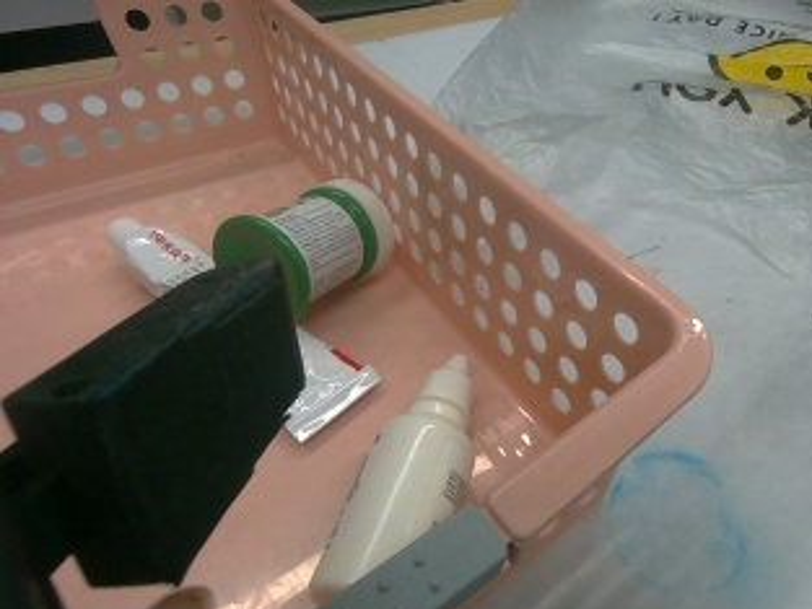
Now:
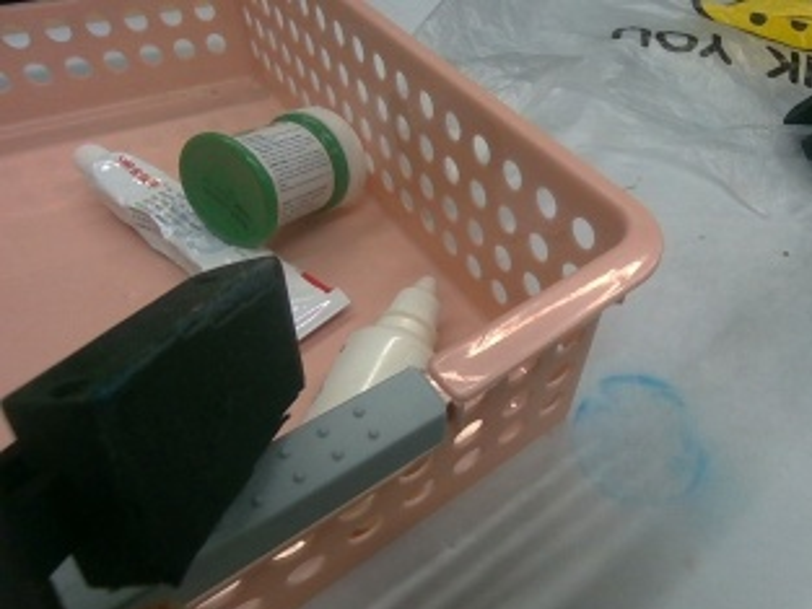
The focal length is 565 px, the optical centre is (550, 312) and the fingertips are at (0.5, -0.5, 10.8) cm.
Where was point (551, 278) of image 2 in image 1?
[589, 366]
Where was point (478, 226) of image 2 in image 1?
[512, 306]
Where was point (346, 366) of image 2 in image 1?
[382, 459]
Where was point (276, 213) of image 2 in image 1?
[308, 292]
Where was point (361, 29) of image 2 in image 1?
[394, 110]
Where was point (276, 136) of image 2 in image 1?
[307, 214]
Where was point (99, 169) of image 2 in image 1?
[133, 245]
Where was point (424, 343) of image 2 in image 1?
[459, 429]
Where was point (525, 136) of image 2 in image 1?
[563, 227]
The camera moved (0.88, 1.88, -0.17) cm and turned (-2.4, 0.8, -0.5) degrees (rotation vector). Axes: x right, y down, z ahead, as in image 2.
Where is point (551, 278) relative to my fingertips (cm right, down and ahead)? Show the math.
In image 1: (589, 366)
Lens distortion: small
Without the rotation = (589, 366) rotated by (2.4, -0.8, 0.5) degrees = (581, 342)
Parallax in y = 342 − 278 = 64 px
Pixels from centre = 342 − 312 = 30 px
Depth = (focal length × move down − pixels from centre × move ahead) ÷ parallax = (565 × 1.88 − 30 × (-0.17)) ÷ 64 = (1062.2 − (-5.1)) ÷ 64 = 1067.3 ÷ 64 = 16.7 cm
Right of the camera = (x − centre x) × depth ÷ focal length = (551 − 550) × 16.7 ÷ 565 = 0.0 cm
Down from the camera = (y − centre y) × depth ÷ focal length = (278 − 312) × 16.7 ÷ 565 = -1.0 cm
Offset = (right, down, depth) − fingertips = (0.0, -1.0, 16.7) − (0.5, -0.5, 10.8) = (-0.5, -0.5, 5.9) cm
Would the fingertips close on that exact spot? no
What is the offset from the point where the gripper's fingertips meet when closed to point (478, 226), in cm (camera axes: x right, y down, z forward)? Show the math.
In image 1: (512, 306)
Lens distortion: small
Without the rotation = (512, 306) rotated by (2.4, -0.8, 0.5) degrees = (504, 282)
Parallax in y = 282 − 226 = 56 px
Pixels from centre = 282 − 312 = -30 px
Depth = (focal length × move down − pixels from centre × move ahead) ÷ parallax = (565 × 1.88 − (-30) × (-0.17)) ÷ 56 = (1062.2 − 5.1) ÷ 56 = 1057.1 ÷ 56 = 18.9 cm
Right of the camera = (x − centre x) × depth ÷ focal length = (478 − 550) × 18.9 ÷ 565 = -2.4 cm
Down from the camera = (y − centre y) × depth ÷ focal length = (226 − 312) × 18.9 ÷ 565 = -2.9 cm
Offset = (right, down, depth) − fingertips = (-2.4, -2.9, 18.9) − (0.5, -0.5, 10.8) = (-2.9, -2.4, 8.1) cm
Would the fingertips close on that exact spot? no
